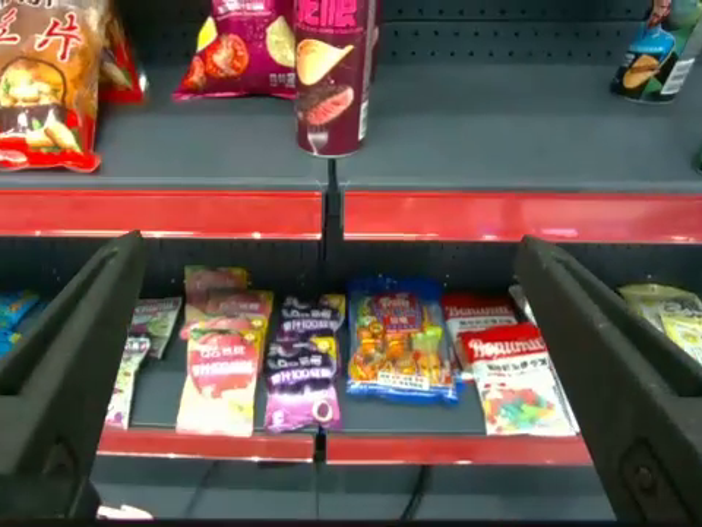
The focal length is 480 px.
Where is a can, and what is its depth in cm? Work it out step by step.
Pixel: (664, 50)
Edges: (640, 31), (693, 59)
Size in pixels = sqrt((693 - 640)^2 + (59 - 31)^2) = 60 px
Physical size: about 5.9 cm
Depth = focal length * physical size / size in pixels = 480 * 5.9 / 60 = 47.2 cm
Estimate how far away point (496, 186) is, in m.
0.394
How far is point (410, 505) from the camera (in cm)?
100.2
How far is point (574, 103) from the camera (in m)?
0.530
